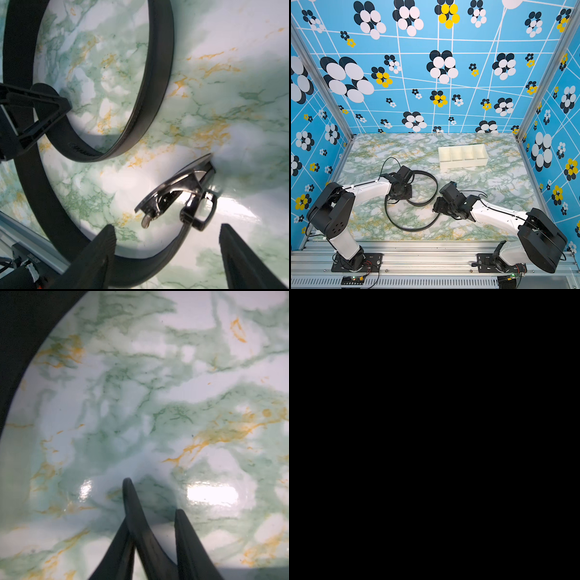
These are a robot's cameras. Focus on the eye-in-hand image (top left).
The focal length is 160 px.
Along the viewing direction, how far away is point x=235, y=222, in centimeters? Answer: About 12.2 centimeters
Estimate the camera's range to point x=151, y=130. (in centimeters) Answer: About 15.6 centimeters
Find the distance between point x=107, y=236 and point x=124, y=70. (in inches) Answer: About 5.5 inches
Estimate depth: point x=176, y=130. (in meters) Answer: About 0.142 meters
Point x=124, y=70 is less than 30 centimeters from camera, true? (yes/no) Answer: Yes
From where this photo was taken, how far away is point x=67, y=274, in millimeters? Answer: About 68 millimeters
